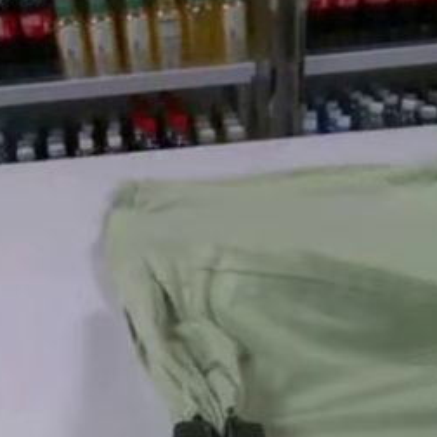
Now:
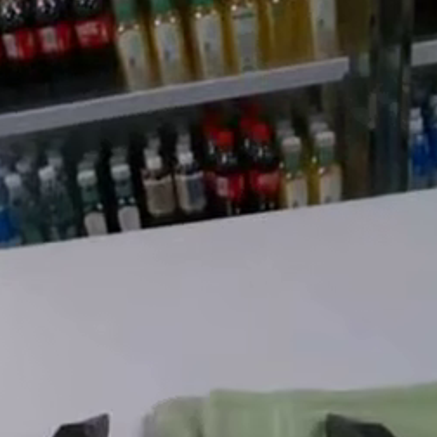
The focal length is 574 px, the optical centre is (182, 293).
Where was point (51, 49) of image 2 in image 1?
out of view
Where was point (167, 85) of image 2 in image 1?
[101, 76]
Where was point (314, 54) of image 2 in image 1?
[226, 59]
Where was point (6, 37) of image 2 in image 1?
out of view
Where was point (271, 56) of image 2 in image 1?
[190, 57]
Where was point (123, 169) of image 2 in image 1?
[59, 147]
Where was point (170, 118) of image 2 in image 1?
[103, 109]
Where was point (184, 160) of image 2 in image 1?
[113, 142]
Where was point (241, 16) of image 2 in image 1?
[166, 21]
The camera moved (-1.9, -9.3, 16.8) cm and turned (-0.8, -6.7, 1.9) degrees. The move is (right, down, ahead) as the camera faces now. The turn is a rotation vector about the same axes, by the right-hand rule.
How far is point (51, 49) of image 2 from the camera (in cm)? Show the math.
In image 1: out of view, so can't triangulate
Estimated depth ≈ 107.5 cm
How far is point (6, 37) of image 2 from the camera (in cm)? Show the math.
In image 1: out of view, so can't triangulate
Estimated depth ≈ 106.3 cm
